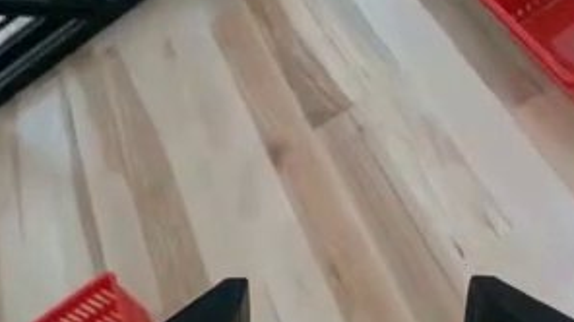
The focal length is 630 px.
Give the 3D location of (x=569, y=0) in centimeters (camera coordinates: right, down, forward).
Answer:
(21.1, -11.9, 47.3)

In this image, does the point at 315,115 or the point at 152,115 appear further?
the point at 152,115

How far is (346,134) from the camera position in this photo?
517 mm

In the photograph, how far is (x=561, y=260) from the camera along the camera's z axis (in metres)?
0.39

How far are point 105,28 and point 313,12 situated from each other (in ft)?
0.92

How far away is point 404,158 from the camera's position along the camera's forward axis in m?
0.48

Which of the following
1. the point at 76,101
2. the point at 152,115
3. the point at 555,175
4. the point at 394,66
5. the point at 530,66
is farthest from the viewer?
the point at 76,101

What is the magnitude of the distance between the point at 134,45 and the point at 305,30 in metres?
0.22

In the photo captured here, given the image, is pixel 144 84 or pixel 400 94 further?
pixel 144 84

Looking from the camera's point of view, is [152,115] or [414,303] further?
[152,115]

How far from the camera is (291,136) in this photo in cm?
54.2

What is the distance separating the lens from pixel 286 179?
20.60 inches

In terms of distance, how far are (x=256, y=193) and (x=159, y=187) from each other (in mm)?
108

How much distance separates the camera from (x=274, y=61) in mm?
597

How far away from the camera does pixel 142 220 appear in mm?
576

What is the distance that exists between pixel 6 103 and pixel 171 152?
29.4 cm

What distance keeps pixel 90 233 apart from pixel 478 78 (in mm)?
375

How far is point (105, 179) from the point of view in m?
0.62

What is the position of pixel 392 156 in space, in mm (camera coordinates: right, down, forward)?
(82, -3, 486)

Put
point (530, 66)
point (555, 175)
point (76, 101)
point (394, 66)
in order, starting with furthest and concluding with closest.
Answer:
point (76, 101) > point (394, 66) > point (530, 66) > point (555, 175)

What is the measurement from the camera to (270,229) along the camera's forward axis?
0.51 m

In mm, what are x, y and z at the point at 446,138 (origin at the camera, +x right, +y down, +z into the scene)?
(120, -16, 472)

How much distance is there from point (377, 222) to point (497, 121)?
115mm
